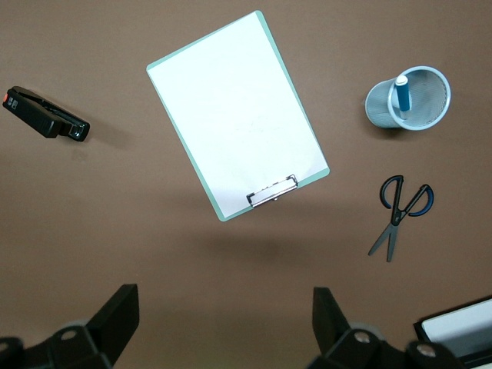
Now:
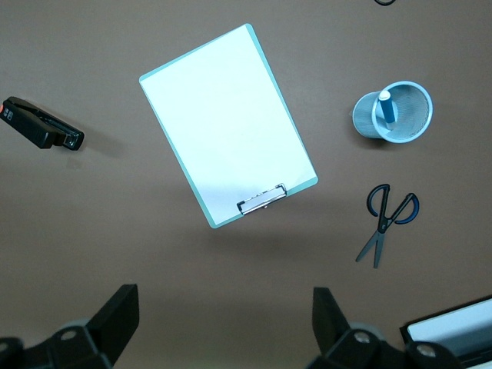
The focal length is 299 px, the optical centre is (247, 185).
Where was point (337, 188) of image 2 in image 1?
[349, 180]
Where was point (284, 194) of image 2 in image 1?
[294, 185]
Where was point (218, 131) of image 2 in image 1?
[227, 121]
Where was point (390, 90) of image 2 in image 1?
[406, 75]
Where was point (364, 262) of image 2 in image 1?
[376, 256]
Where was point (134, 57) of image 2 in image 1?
[142, 45]
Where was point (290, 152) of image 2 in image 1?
[301, 143]
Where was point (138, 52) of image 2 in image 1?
[146, 40]
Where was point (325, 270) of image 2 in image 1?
[337, 265]
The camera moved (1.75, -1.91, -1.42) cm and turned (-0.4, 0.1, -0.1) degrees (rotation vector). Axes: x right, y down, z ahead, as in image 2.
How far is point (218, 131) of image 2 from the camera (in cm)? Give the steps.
Match in image 1: (227, 121)
Lens distortion: small
Without the rotation = (227, 121) rotated by (0.4, -0.1, 0.1) degrees = (227, 119)
Disparity in y = 119 - 131 = -12 px
Pixels from centre = 119 - 185 = -66 px
Depth = (focal length * move down - pixels from centre * move ahead) / disparity = (299 * (-1.91) - (-66) * (-1.42)) / (-12) = (-571.09 - 93.72) / (-12) = -664.81 / (-12) = 55.4 cm
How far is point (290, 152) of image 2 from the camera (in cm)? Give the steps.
Match in image 1: (301, 143)
Lens distortion: small
Without the rotation = (301, 143) rotated by (0.4, -0.1, 0.1) degrees = (301, 141)
Disparity in x = 301 - 290 = 11 px
Pixels from centre = 301 - 247 = 54 px
Depth = (focal length * move right - pixels from centre * move ahead) / disparity = (299 * 1.75 - 54 * (-1.42)) / 11 = (523.25 - (-76.68)) / 11 = 599.93 / 11 = 54.5 cm
